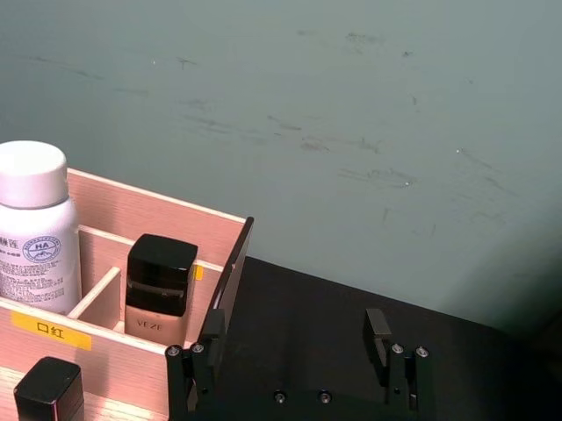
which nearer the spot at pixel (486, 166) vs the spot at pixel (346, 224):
the spot at pixel (486, 166)
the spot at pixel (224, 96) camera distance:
15.2 inches
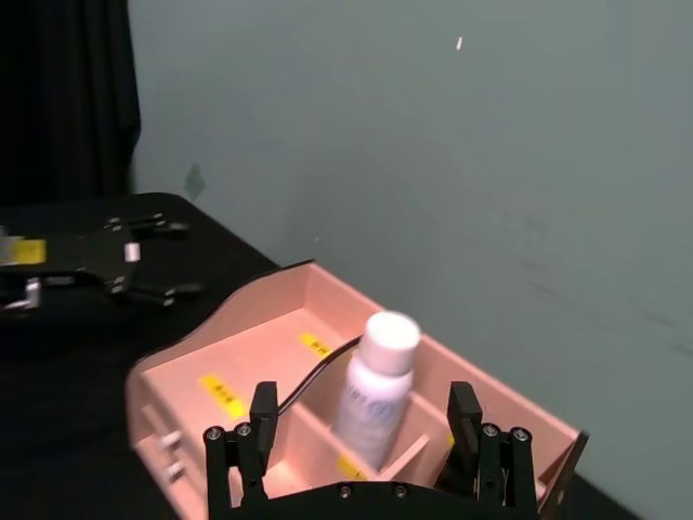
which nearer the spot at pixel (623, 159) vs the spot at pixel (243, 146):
the spot at pixel (623, 159)
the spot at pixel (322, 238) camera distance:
24.7 inches
